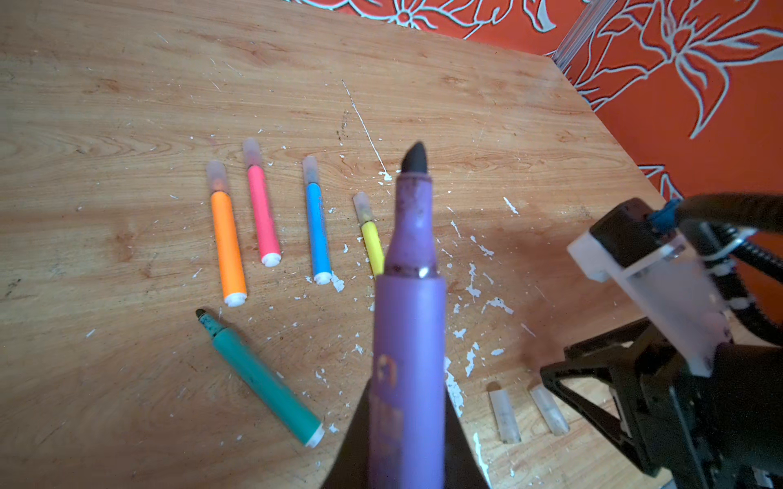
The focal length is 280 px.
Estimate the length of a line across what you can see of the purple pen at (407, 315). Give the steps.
Physical span ~ 1.4 cm
Edge pixels: (375, 315), (445, 316)
Span in pixels = sqrt((445 - 375)**2 + (316 - 315)**2) = 70 px
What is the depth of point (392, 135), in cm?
37.3
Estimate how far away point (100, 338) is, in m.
0.185
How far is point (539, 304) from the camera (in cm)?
30.7
